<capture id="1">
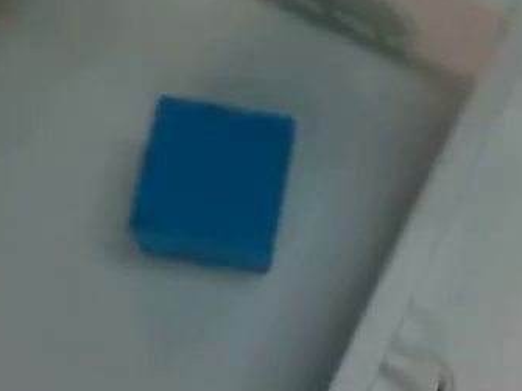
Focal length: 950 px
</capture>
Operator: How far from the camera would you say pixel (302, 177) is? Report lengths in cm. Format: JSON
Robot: {"result_cm": 38.5}
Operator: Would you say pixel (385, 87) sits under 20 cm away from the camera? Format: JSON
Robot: {"result": false}
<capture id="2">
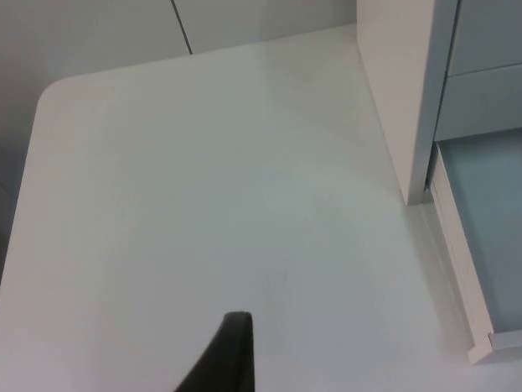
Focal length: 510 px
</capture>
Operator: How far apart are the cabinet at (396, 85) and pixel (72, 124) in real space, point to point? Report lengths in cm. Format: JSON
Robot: {"result_cm": 41.8}
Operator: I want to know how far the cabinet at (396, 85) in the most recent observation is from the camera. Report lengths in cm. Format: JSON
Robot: {"result_cm": 46.9}
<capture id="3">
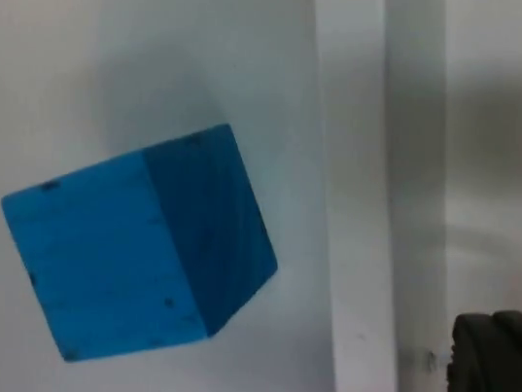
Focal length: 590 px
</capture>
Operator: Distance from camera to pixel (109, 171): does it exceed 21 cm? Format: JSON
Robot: {"result": false}
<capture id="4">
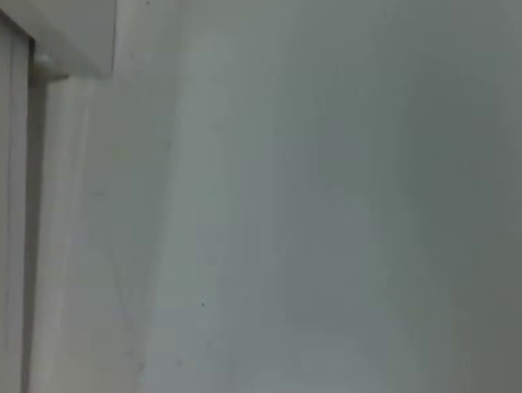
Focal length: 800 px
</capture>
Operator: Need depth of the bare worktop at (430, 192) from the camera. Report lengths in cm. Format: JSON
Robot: {"result_cm": 33.6}
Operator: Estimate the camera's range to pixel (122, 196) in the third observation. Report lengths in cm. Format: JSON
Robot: {"result_cm": 14.8}
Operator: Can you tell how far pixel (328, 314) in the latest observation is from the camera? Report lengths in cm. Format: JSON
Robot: {"result_cm": 33.2}
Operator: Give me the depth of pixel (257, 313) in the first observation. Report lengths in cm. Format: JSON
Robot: {"result_cm": 37.1}
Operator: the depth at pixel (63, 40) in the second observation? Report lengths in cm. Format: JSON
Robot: {"result_cm": 67.2}
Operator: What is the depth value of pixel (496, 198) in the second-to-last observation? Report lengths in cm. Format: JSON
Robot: {"result_cm": 16.3}
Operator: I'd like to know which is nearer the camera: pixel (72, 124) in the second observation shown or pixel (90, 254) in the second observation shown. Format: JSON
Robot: {"result": "pixel (90, 254) in the second observation shown"}
